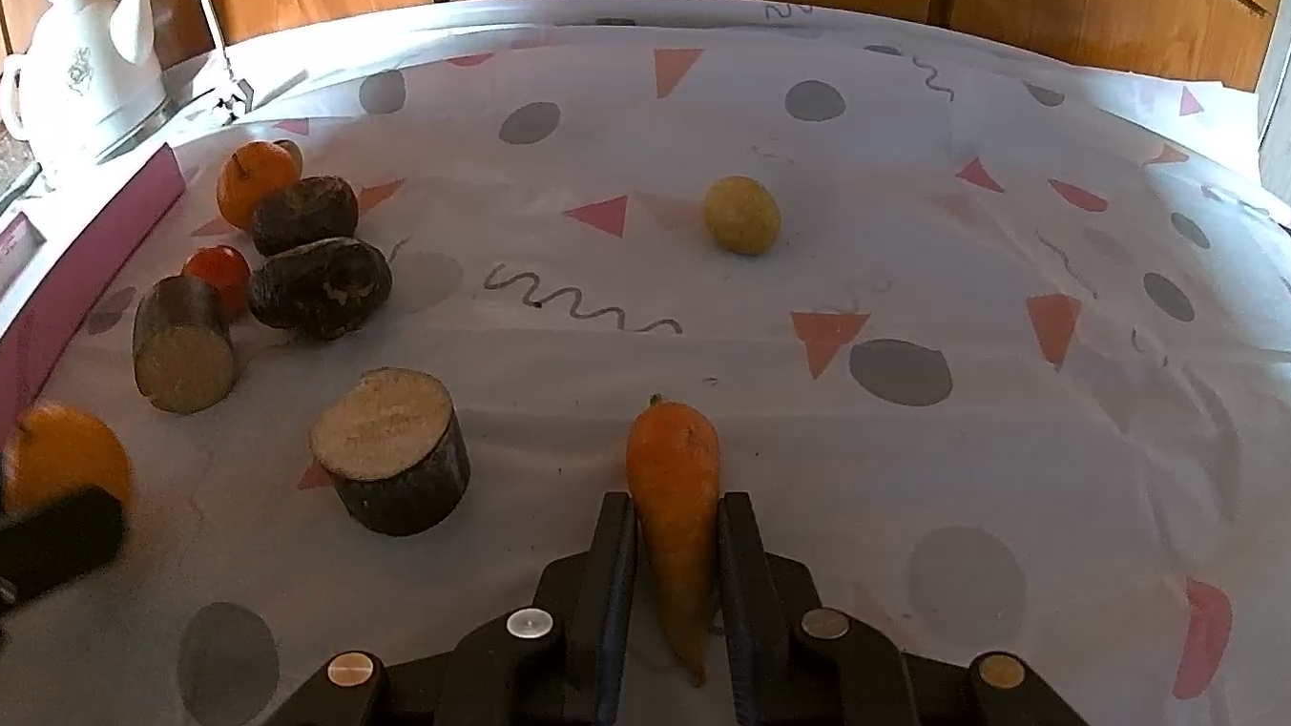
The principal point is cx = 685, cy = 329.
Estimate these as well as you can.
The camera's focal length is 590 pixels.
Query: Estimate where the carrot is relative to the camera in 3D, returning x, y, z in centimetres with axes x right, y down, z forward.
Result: 0.0, 1.9, 12.4
